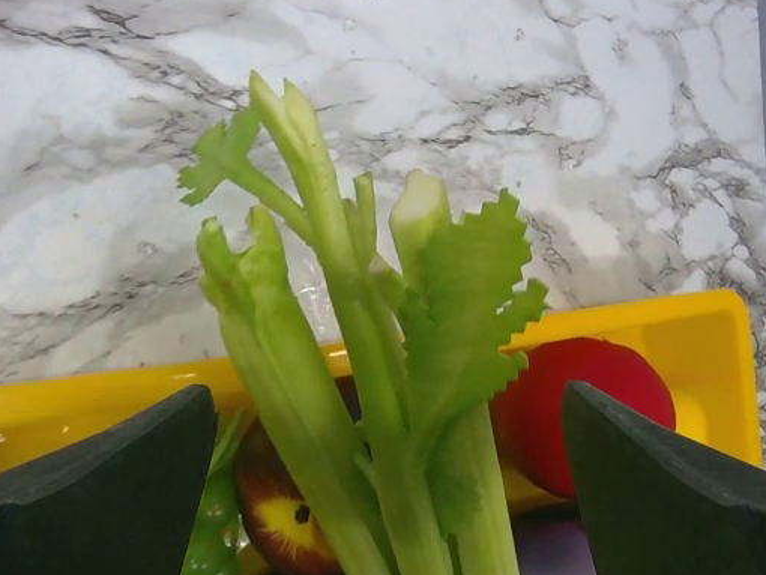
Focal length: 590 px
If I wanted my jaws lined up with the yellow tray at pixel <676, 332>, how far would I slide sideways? right 15.7 cm
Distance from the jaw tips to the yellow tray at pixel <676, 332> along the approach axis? 12.5 cm
